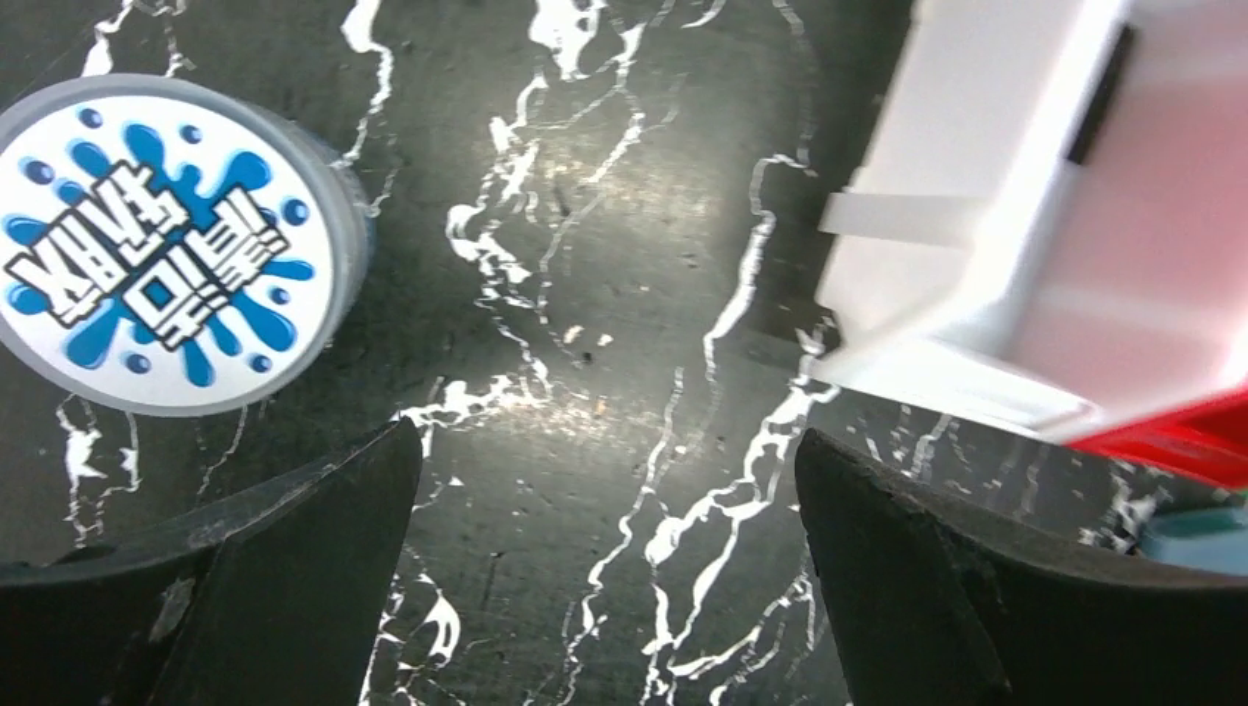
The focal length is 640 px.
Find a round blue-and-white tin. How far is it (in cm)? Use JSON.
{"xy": [189, 228], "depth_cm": 11.8}
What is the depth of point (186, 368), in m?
0.12
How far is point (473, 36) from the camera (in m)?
0.19
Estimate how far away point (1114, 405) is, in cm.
22.4
